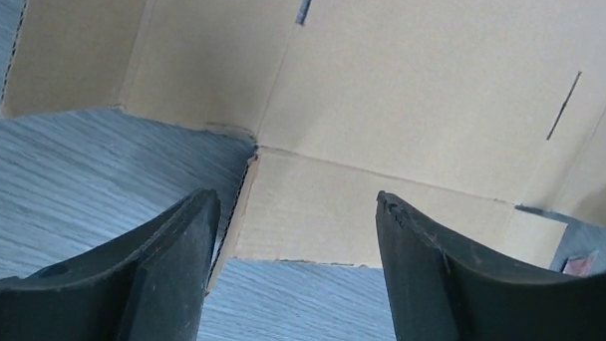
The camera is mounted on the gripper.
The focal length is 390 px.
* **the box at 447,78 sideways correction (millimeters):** right 93
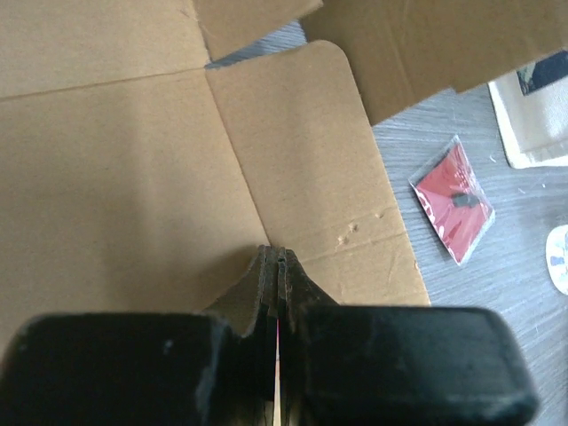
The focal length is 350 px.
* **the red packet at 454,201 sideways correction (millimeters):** right 119
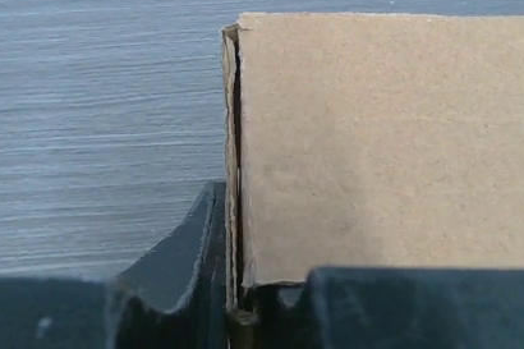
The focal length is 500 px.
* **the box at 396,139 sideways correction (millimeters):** right 29
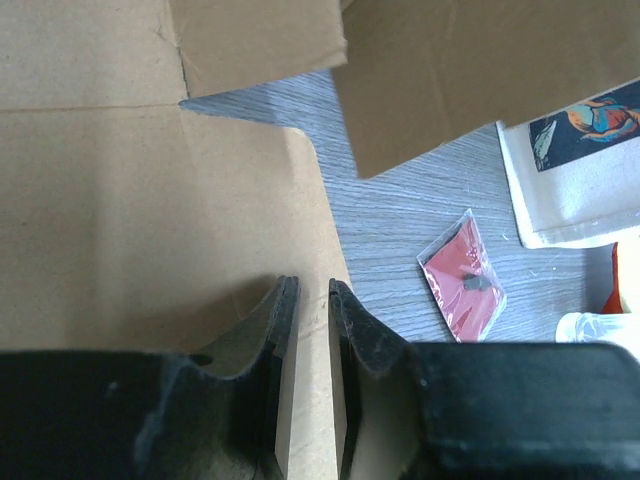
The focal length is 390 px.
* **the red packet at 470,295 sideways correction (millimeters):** right 93
